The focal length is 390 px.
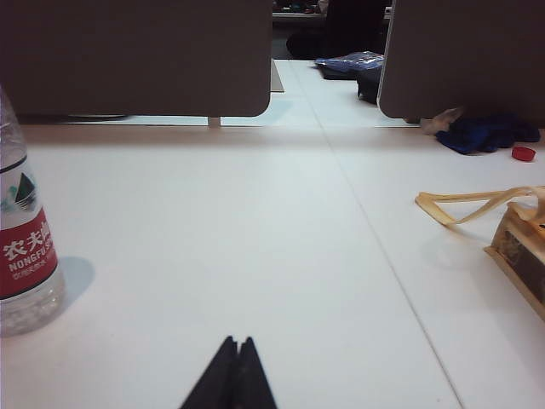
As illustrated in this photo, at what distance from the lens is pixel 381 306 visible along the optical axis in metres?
0.33

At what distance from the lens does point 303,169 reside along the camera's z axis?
0.57m

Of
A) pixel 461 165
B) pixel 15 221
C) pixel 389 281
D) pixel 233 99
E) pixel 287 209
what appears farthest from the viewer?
pixel 233 99

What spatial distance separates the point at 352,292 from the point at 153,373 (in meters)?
0.17

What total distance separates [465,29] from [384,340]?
57.5 cm

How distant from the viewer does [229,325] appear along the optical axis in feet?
1.00

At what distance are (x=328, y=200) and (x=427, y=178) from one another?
16.8 cm

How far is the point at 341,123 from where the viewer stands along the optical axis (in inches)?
30.30

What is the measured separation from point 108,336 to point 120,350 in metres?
0.02

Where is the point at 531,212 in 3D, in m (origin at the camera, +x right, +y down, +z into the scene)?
(0.233, 0.009, 0.357)

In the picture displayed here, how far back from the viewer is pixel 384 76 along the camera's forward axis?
0.69 metres

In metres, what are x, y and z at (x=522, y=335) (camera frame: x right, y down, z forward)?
(0.193, 0.104, 0.306)

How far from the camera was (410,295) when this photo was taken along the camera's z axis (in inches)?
13.47

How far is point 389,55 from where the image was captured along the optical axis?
66.6 cm

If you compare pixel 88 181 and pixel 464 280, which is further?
pixel 88 181

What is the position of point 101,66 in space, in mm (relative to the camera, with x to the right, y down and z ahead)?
(-289, -226, 642)

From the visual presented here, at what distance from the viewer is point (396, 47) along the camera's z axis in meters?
0.66

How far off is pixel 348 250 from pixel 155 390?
0.728 feet

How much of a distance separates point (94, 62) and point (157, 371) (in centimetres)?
55.2

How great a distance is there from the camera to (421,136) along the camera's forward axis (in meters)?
0.71

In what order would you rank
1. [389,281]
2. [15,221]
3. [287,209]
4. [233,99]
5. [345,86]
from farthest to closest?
[345,86] → [233,99] → [287,209] → [389,281] → [15,221]

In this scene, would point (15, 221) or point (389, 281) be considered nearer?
point (15, 221)

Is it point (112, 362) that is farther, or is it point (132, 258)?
point (132, 258)
